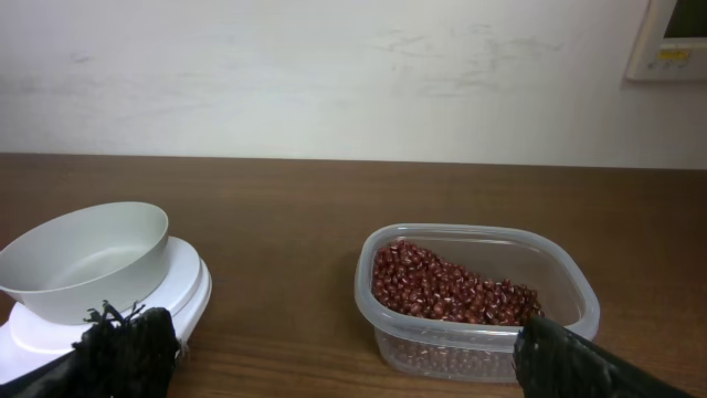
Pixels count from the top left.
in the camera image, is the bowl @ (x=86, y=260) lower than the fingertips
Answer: No.
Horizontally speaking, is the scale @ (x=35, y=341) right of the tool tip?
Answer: no
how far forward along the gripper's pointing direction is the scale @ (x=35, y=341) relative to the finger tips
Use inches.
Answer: 4.8 inches forward.
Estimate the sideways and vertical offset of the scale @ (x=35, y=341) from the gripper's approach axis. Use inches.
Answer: You'd move 9.2 inches left and 5.3 inches down.
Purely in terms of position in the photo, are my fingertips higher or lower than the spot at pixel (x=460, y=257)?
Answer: The fingertips are lower in the photo.
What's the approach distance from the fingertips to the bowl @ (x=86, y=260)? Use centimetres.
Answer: 20.2 centimetres in the pointing direction.
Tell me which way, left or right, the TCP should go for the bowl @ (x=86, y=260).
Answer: For the bowl @ (x=86, y=260), it's left.
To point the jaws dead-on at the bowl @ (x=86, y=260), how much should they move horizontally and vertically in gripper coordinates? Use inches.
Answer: It's 9.7 inches left and 4.6 inches down in the gripper's frame.
